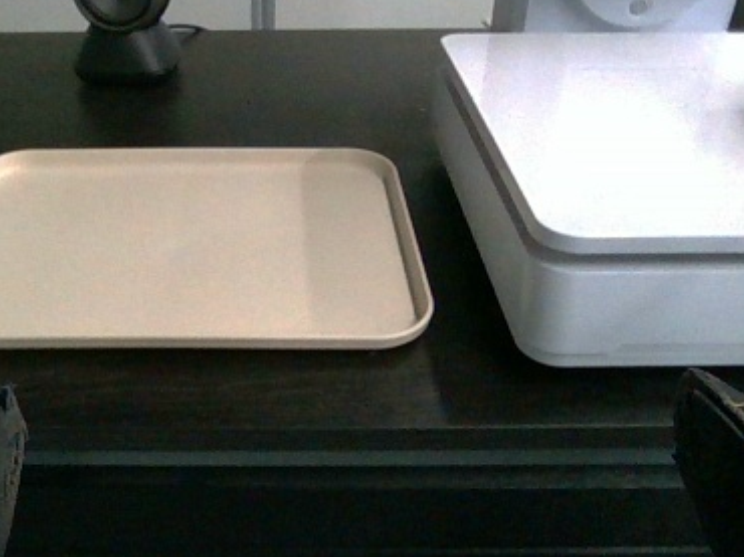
Where does the beige tray sit laterally compared with the fingertips, in centimetres? Answer in JSON. Use signs: + is left.
Answer: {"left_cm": 13.4}
What is the remaining forward travel for the fingers to reach the beige tray, in centimetres? Answer in JSON.
Answer: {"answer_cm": 35.6}
